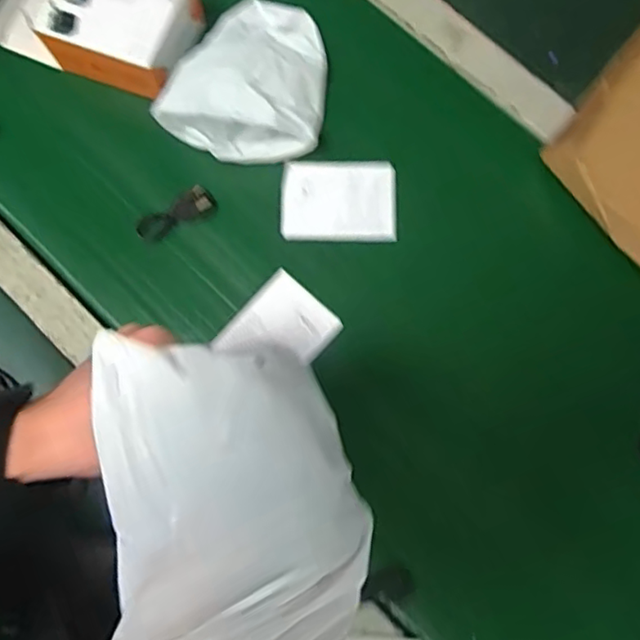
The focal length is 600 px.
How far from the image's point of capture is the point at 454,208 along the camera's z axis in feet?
1.920

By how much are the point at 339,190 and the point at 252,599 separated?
381 millimetres

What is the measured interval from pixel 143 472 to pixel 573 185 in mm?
437

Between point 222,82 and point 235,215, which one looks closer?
point 222,82

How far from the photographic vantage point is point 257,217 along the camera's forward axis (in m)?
0.543

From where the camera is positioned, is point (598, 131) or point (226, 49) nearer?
point (226, 49)

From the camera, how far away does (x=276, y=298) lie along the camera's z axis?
0.527 metres

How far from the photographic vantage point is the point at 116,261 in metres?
0.537

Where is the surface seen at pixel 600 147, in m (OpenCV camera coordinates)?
(0.275, -0.170, 0.590)

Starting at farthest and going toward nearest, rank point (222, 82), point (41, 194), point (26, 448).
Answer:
point (41, 194) → point (222, 82) → point (26, 448)

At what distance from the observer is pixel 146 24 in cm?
50.9

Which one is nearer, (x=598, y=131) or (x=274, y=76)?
(x=274, y=76)

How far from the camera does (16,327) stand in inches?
20.55

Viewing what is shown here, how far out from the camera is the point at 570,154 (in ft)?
1.705

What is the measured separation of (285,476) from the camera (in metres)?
0.252

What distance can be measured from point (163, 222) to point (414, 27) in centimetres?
30.6

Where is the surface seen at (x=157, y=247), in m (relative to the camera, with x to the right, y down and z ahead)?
(-0.147, -0.066, 0.540)

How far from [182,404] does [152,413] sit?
16 mm

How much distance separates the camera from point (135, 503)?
0.264 metres

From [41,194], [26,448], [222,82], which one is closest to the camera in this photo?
[26,448]

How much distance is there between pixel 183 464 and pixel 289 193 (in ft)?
1.107

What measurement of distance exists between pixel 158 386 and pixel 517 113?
1.467 feet

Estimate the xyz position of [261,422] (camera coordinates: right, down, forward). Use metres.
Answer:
(-0.025, 0.043, 0.254)
